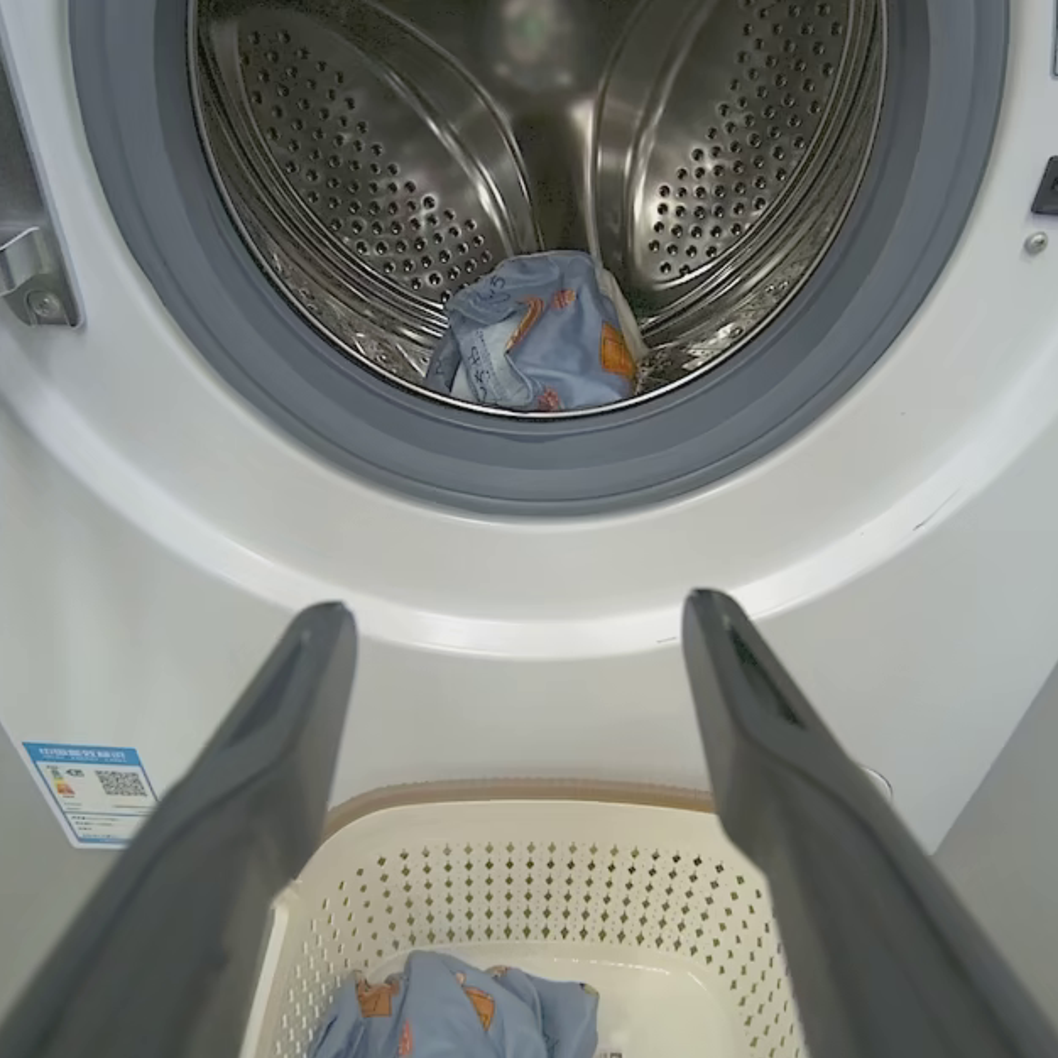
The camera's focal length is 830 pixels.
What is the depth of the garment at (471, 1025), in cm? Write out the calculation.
Physical span ~ 14.2 cm
Edge pixels: (323, 1025), (595, 1025)
Apparent span = 595 - 323 = 272 px
Depth = focal length * physical span / apparent span = 830 * 14.2 / 272 = 43.3 cm
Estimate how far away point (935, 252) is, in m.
0.316
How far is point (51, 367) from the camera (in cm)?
33.8
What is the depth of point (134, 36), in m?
0.269
